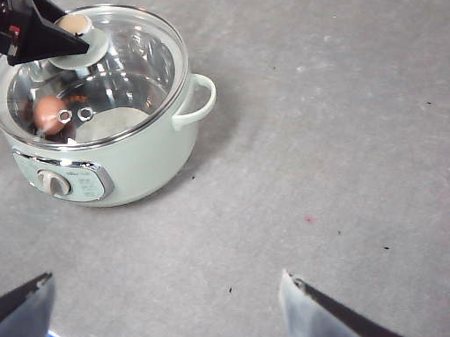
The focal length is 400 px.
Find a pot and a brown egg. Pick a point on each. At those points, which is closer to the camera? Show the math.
Pot: at (120, 98), depth ≈ 56.9 cm
Brown egg: at (47, 106), depth ≈ 50.2 cm
Depths: 50.2 < 56.9
Answer: brown egg
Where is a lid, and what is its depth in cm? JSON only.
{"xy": [73, 102], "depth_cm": 54.7}
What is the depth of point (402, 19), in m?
0.638
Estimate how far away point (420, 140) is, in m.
0.521
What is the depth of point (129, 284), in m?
0.467
